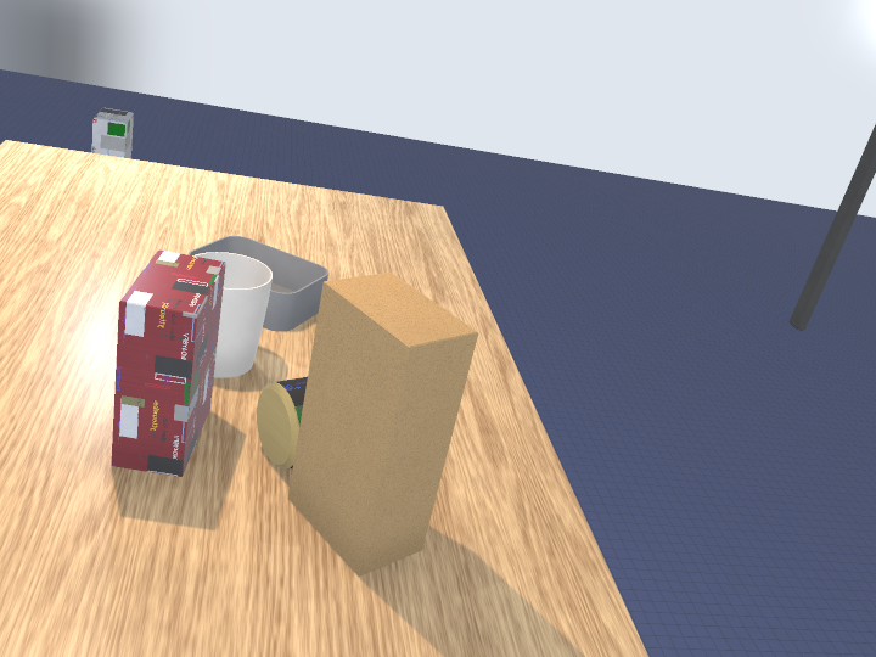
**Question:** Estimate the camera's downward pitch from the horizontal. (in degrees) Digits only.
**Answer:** 26

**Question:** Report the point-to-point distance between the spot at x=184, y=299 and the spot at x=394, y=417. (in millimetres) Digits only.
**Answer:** 174

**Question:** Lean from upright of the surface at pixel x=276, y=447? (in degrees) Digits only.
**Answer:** 0

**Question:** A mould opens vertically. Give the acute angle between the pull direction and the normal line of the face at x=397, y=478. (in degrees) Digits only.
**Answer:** 90

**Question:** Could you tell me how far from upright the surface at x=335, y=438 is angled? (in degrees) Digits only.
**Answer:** 0

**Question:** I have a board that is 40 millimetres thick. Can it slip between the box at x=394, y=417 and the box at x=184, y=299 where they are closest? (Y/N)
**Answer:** Y

